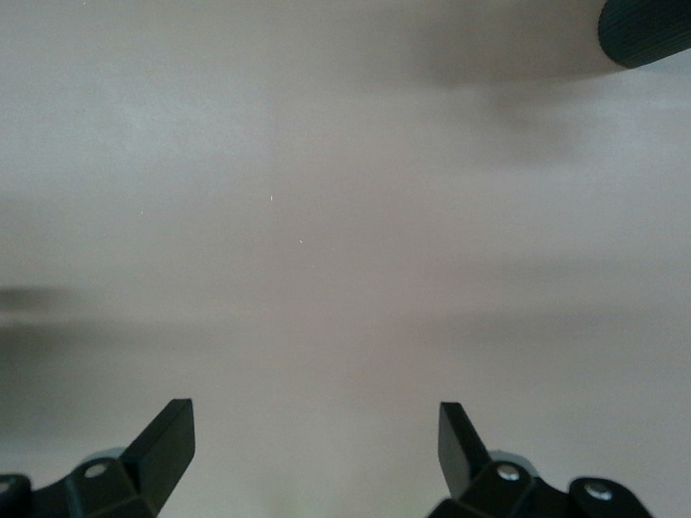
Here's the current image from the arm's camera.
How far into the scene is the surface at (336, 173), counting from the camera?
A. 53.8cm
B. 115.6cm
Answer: A.
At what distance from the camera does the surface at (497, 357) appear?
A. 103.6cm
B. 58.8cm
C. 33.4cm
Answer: B.
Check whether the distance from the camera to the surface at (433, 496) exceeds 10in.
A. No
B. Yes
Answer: B.
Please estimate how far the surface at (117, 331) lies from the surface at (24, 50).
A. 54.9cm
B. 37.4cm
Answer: B.
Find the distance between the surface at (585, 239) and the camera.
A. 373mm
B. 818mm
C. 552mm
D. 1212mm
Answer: C.
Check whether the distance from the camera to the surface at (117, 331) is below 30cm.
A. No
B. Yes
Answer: A.
